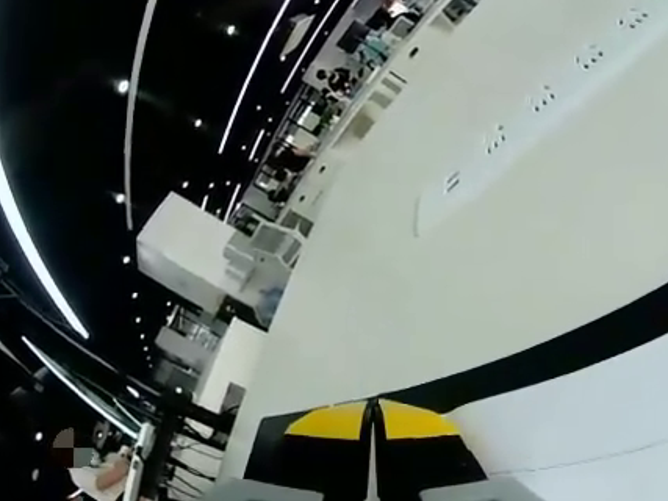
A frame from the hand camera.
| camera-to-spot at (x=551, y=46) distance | 16.0 cm |
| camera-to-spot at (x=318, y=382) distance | 23.5 cm |
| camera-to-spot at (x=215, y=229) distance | 458.8 cm |
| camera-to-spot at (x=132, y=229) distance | 405.4 cm |
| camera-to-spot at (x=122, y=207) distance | 362.5 cm |
